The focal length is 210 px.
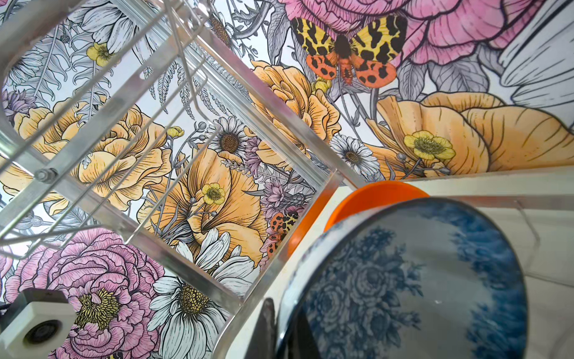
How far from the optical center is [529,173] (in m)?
0.22

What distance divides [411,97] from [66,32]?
762 mm

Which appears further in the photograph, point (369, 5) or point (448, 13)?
point (369, 5)

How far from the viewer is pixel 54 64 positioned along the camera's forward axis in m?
0.49

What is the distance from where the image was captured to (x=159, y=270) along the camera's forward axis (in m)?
0.53

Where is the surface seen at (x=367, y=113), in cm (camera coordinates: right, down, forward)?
(12.6, -9.7, 34.1)

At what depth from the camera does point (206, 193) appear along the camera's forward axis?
1.878ft

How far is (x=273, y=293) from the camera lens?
186 mm

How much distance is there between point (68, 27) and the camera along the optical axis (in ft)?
1.66

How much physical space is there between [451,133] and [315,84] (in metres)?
0.21

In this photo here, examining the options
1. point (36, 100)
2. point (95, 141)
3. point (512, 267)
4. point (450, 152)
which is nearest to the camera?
point (512, 267)

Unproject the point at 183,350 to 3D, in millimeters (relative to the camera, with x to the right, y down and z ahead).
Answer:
(-276, 428, 531)

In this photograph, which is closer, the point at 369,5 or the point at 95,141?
the point at 95,141

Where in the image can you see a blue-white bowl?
[409,283]

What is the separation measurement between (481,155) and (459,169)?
1.66 inches

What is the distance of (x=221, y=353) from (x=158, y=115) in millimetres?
535

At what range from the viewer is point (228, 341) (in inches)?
6.86

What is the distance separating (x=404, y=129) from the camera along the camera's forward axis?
0.32 meters
